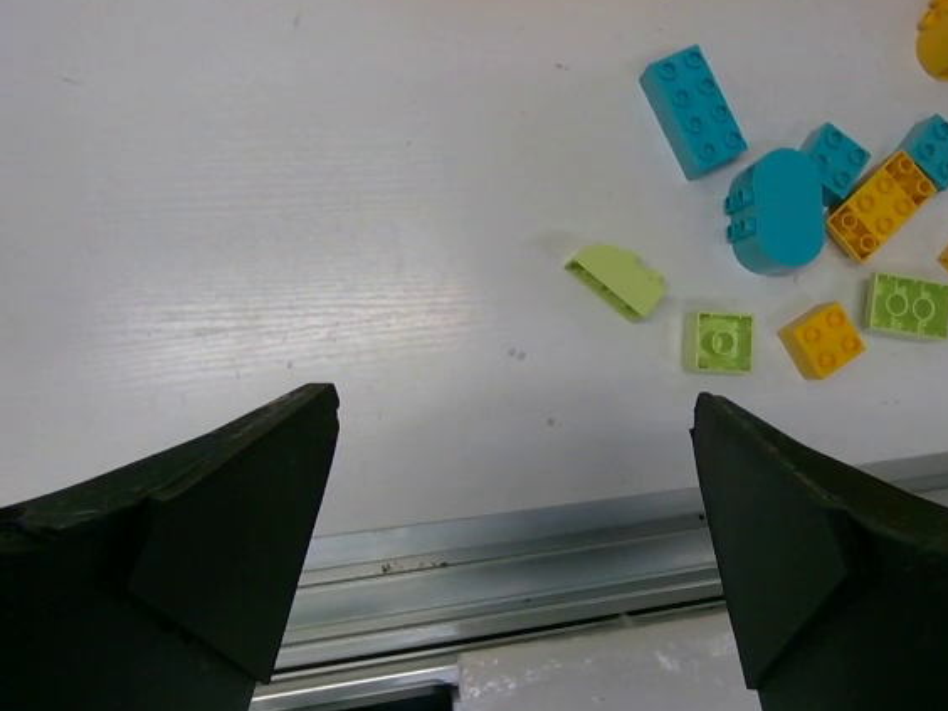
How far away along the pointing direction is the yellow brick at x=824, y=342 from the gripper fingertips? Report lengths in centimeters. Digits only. 14.1
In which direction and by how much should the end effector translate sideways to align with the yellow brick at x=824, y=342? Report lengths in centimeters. right 16.0
